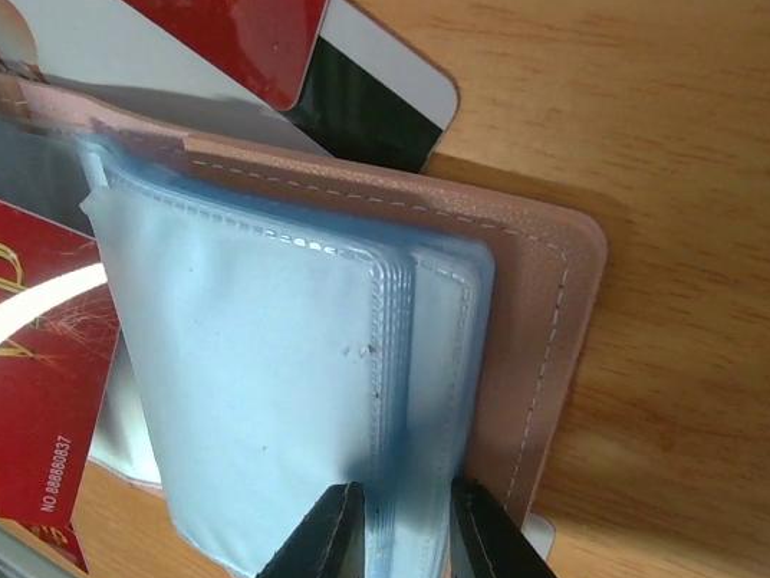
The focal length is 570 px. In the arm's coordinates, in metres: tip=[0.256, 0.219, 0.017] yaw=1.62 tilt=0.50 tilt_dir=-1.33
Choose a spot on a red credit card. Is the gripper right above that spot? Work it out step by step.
Red credit card: at (252, 23)
Where the gripper would land: (406, 513)
Gap right in the picture: about -0.025 m
Gap up in the picture: about 0.072 m
Picture right, in the arm's axes = (cos(yaw), sin(yaw)) = (cos(1.62), sin(1.62)) = (-0.049, 0.999)
Picture up, in the arm's axes = (-sin(yaw), cos(yaw)) = (-0.999, -0.049)
Move = gap right * picture right + gap up * picture up = -0.025 * (-0.049, 0.999) + 0.072 * (-0.999, -0.049) = (-0.071, -0.029) m
New position = tip + move = (0.256, 0.219) + (-0.071, -0.029) = (0.185, 0.190) m
Length of the move = sqrt((-0.071)^2 + (-0.029)^2) = 0.077 m
Lined up (within 0.02 m)? 0.077 >= 0.02, so no
